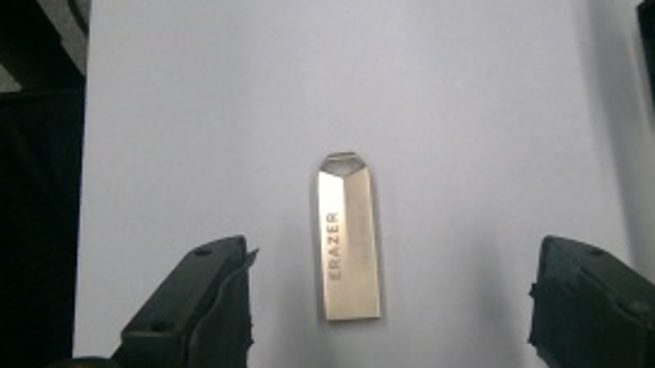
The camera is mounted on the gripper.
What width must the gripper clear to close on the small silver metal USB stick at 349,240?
around 12 mm
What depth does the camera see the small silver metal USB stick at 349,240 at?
around 118 mm
